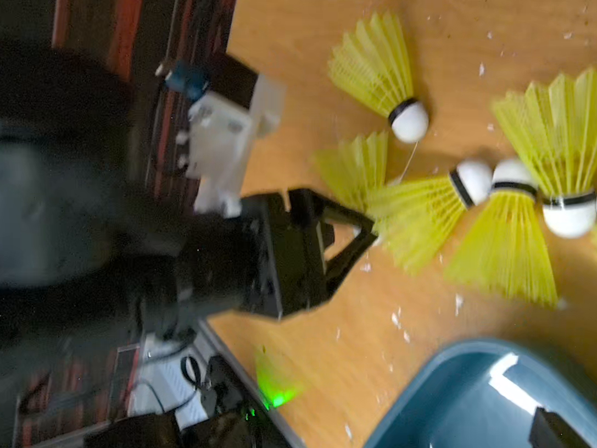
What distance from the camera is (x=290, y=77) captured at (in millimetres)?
393

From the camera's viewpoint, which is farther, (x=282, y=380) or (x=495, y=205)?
(x=282, y=380)

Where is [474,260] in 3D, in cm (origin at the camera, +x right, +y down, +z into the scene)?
(10.9, 2.1, 21.2)

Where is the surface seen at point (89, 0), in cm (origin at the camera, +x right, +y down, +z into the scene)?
(-23.2, -24.1, 48.8)

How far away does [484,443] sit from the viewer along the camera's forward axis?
8.53 inches

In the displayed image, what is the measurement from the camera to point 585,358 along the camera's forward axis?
17.6 centimetres

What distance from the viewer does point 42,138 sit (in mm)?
127

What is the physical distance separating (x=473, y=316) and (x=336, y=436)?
0.171m

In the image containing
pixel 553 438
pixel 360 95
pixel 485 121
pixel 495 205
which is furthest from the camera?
pixel 360 95

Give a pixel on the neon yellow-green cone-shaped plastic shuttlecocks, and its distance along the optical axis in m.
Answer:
[507,241], 0.196 m

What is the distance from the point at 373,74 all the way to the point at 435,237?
0.116 m

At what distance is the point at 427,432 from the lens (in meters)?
0.244

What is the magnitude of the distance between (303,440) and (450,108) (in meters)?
0.309

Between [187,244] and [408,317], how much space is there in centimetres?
16.4

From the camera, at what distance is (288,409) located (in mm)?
378

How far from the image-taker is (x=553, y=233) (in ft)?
0.624

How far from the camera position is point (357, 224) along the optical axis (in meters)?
0.242

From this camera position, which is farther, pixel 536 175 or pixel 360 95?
pixel 360 95
